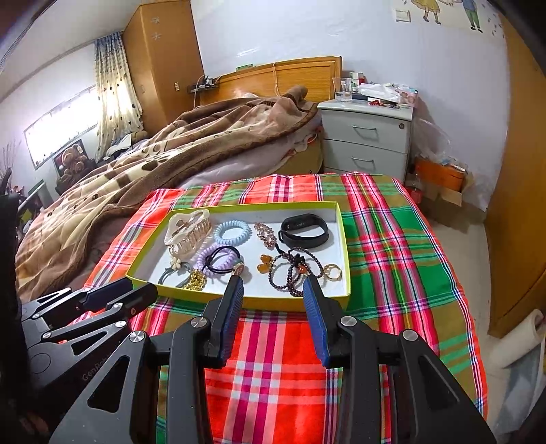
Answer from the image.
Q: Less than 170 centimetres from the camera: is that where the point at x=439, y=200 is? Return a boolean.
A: true
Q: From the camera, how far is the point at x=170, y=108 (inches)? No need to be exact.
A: 63 inches
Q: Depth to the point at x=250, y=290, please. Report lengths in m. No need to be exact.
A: 0.23 metres
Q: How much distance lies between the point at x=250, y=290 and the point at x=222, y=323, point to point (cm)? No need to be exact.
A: 16 centimetres
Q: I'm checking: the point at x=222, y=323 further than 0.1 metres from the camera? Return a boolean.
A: false
